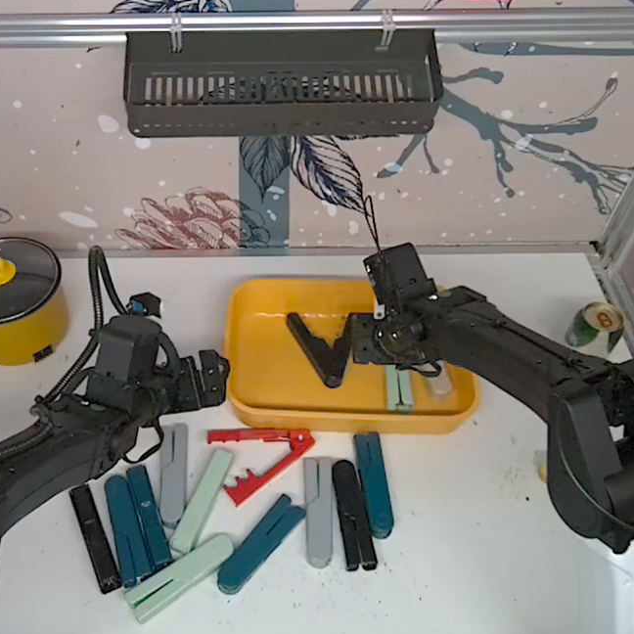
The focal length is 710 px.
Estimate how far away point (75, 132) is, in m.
1.103
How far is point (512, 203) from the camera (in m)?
1.210
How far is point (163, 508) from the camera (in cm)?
90.8
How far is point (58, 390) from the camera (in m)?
0.736
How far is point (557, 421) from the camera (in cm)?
56.4
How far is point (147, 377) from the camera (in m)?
0.756
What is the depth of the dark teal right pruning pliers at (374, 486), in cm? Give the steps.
Edge pixels: (365, 433), (384, 538)
Actual size ≈ 14.1 cm
Size in the image = √((384 - 365)² + (538 - 433)²) = 107 px
Distance from the camera = focal length · actual size / size in the image = 710 · 14.1 / 107 = 93.6 cm
